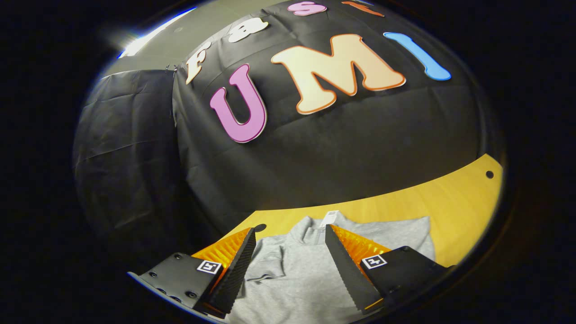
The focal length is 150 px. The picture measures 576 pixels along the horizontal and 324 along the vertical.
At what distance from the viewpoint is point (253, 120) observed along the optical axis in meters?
0.50

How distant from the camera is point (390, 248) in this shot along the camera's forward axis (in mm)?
184

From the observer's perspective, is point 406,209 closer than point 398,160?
Yes

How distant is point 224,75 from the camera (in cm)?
48.0

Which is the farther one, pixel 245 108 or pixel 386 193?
pixel 245 108

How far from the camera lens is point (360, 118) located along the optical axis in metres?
0.37

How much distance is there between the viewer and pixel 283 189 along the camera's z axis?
0.57m

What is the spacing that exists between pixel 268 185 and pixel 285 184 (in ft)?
0.25

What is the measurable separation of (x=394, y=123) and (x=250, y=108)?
1.632 ft

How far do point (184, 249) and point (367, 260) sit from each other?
1116mm

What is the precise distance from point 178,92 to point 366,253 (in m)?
1.12

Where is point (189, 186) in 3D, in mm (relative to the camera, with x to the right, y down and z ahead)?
(-696, 169, 835)

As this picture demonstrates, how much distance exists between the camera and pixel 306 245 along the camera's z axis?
30.1cm

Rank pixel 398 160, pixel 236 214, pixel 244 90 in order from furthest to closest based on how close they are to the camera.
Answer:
pixel 236 214
pixel 244 90
pixel 398 160

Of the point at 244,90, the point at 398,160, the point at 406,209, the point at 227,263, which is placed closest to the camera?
the point at 227,263

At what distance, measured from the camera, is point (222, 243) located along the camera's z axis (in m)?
0.10

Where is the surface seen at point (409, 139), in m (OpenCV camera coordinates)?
(0.379, -0.094, 0.325)

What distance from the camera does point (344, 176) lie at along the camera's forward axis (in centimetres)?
45.6

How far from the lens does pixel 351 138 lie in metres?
0.41

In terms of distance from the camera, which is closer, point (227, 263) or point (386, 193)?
point (227, 263)

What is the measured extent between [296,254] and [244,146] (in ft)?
1.56

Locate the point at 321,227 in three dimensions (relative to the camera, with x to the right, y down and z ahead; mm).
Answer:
(90, 193, 360)

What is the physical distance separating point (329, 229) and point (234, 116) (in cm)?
56.2
